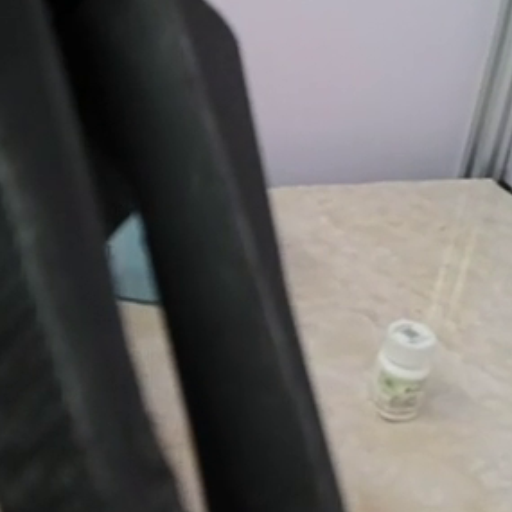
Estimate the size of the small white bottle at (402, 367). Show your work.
Physical size ≈ 5.5 cm
Edge pixels: (388, 418), (416, 322)
Apparent size = sqrt((416 - 388)^2 + (418 - 322)^2) = 100 px
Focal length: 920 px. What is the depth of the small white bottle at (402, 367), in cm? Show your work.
Distance = focal length * physical size / apparent size = 920 * 5.5 / 100 = 50.6 cm
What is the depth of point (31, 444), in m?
0.056
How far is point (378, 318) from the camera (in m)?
0.581
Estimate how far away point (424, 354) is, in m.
0.469
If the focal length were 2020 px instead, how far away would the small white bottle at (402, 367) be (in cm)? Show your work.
Distance = focal length * physical size / apparent size = 2020 * 5.5 / 100 = 111.1 cm
